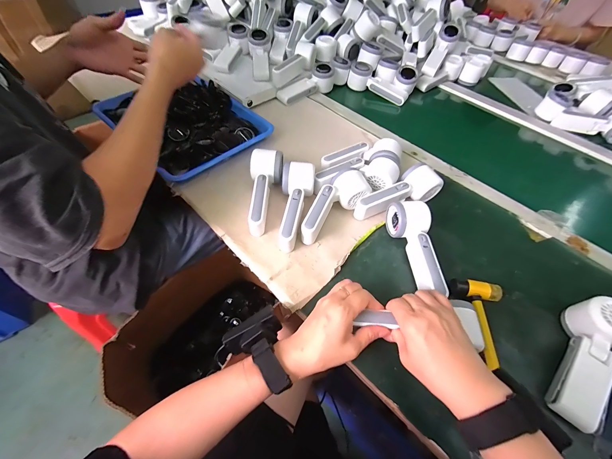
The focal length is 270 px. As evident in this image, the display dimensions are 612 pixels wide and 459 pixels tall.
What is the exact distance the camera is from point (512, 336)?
378mm

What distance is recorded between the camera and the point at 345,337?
30.1cm

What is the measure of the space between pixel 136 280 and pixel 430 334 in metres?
0.57

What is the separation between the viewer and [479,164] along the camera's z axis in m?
0.88

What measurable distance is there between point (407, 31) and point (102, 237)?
3.014 feet

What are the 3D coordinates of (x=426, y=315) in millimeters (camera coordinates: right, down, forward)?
(124, 89, 278)

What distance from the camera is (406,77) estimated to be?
72.1cm

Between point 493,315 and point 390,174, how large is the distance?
0.27 metres

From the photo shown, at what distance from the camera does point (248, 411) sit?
0.29 metres

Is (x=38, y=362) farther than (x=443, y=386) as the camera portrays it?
Yes

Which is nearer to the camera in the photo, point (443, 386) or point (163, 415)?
point (443, 386)

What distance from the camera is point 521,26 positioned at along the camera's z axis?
110.7cm

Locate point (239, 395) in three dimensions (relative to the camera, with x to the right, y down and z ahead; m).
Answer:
(-0.071, 0.177, 0.288)

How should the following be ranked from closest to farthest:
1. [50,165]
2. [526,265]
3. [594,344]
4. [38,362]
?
[50,165]
[594,344]
[526,265]
[38,362]

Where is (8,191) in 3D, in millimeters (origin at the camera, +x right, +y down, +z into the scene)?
(-281, -36, 256)

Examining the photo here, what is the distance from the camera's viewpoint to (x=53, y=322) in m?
1.04

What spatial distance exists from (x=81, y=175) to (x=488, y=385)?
0.46 m

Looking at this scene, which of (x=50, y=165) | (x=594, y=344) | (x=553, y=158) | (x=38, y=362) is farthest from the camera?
(x=38, y=362)

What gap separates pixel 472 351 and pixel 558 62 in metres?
1.18

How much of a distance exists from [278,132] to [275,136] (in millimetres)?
13

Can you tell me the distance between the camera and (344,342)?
11.80 inches

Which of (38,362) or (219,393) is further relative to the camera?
(38,362)

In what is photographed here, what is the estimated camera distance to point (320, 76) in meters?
0.71
